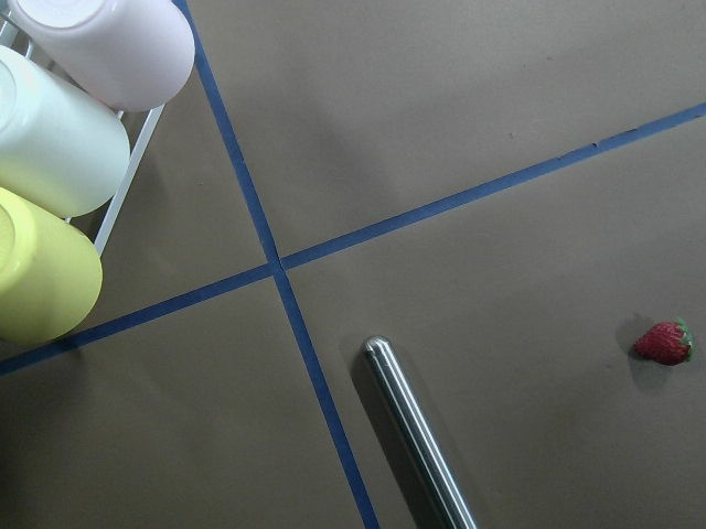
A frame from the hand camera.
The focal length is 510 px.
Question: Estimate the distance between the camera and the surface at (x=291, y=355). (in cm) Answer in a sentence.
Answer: The estimated depth of the surface at (x=291, y=355) from the camera is 37.7 cm.

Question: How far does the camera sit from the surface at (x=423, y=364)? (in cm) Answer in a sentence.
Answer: Judging by eye, the surface at (x=423, y=364) is 38.0 cm from the camera.

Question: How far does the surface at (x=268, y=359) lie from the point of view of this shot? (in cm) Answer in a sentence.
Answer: Along the camera's viewing axis, the surface at (x=268, y=359) is 37.6 cm out.

